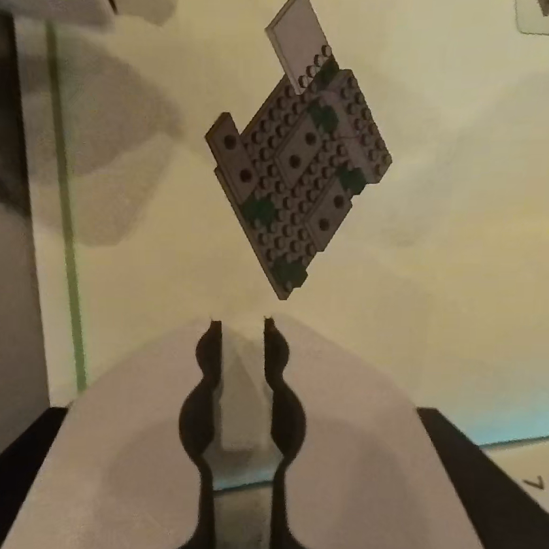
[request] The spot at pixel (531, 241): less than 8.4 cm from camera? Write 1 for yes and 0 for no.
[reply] 0
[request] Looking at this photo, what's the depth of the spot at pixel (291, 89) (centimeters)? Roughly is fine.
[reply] approx. 16 cm
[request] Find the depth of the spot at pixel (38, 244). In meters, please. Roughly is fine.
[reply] approx. 0.13 m
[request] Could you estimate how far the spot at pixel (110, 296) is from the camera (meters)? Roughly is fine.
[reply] approx. 0.13 m
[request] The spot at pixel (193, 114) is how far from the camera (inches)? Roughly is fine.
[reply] approx. 6 in
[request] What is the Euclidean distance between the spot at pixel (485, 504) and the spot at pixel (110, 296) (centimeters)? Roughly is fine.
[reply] approx. 10 cm
